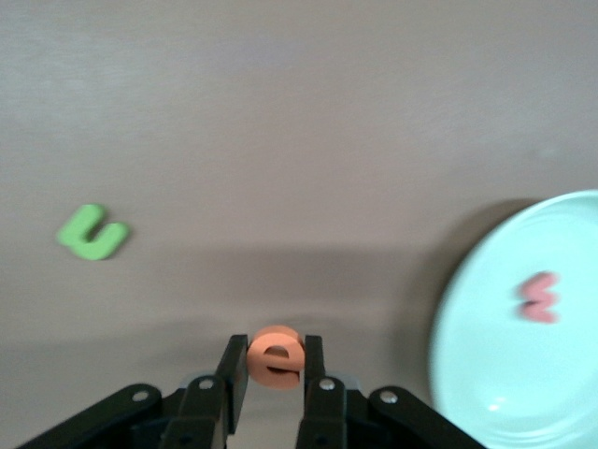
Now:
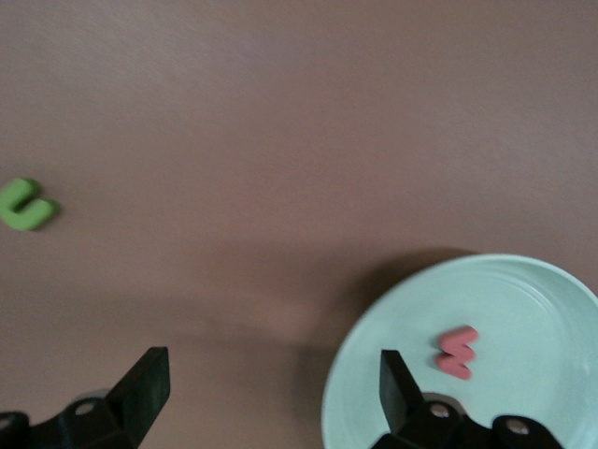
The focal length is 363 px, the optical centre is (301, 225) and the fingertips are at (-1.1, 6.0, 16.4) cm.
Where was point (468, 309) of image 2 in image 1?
[541, 255]
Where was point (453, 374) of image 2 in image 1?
[541, 320]
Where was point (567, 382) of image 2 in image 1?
out of view
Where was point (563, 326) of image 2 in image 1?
out of view
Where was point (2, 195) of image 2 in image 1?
[70, 226]
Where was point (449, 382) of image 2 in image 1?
[539, 329]
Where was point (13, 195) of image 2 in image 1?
[83, 224]
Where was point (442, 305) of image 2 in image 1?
[519, 256]
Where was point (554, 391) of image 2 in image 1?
out of view
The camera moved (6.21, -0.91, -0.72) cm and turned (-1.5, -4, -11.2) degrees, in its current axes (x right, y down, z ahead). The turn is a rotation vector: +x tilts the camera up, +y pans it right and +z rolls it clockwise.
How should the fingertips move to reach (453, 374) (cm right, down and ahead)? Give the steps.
Match in image 1: (541, 320)
Lens distortion: small
With the camera's turn undone = (541, 320) rotated by (1.5, 4, 11.2) degrees = (553, 363)
Parallax in x = 553 - 453 = 100 px
Pixels from centre = 553 - 301 = 252 px
Depth = (focal length · move right - pixels from centre · move ahead) / parallax = (363 · 6.21 - 252 · (-0.72)) / 100 = (2254.23 - (-181.44)) / 100 = 2435.67 / 100 = 24.4 cm
Right of the camera ≈ 10.3 cm
Down from the camera ≈ 10.1 cm
From the fingertips = (right, down, depth) - fingertips = (10.3, 10.1, 24.4) - (-1.1, 6.0, 16.4) = (11.4, 4.1, 8.0) cm
If I closed now, would that point be between the fingertips? no
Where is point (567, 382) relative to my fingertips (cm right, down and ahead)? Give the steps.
Match in image 1: out of view, so can't triangulate
Depth ≈ 24.7 cm
Right of the camera ≈ 18.4 cm
Down from the camera ≈ 10.8 cm
From the fingertips = (right, down, depth) - fingertips = (18.4, 10.8, 24.7) - (-1.1, 6.0, 16.4) = (19.5, 4.8, 8.3) cm
If I closed now, would that point be between the fingertips? no
